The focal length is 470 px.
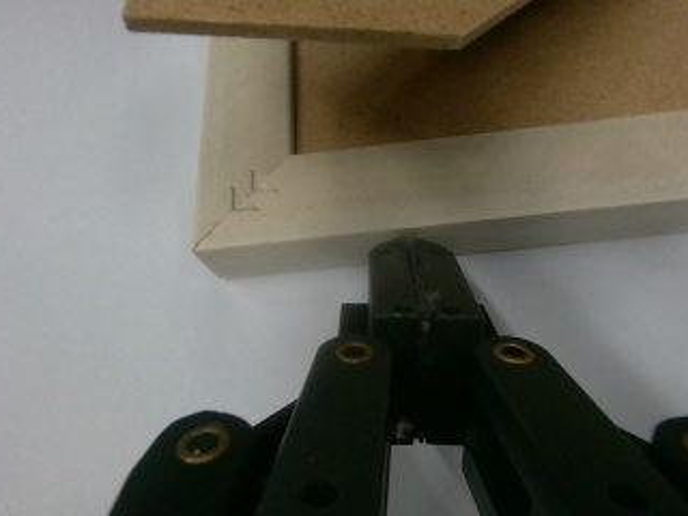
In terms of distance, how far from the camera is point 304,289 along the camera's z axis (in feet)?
0.46

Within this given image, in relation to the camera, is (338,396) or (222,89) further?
(222,89)

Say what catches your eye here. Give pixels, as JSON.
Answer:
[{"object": "fold-out stand", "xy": [336, 20]}]

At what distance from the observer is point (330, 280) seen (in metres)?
0.14

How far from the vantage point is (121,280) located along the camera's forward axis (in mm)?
160

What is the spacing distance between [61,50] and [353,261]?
0.17m

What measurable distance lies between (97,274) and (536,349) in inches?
5.76

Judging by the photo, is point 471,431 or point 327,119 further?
point 327,119

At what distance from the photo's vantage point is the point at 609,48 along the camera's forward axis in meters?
0.16

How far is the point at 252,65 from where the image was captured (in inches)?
6.67

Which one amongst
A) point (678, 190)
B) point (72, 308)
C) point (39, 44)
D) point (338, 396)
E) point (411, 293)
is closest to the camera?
point (338, 396)

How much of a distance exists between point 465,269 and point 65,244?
140mm

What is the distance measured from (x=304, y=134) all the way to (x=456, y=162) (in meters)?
0.06

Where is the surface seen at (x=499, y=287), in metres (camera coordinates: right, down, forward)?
(0.041, 0.008, 0.122)

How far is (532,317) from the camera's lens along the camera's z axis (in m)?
0.13

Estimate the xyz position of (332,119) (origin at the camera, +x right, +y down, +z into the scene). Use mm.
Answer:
(-4, -49, 165)

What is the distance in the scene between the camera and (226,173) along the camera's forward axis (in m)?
0.14

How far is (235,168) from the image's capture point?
14.3 centimetres
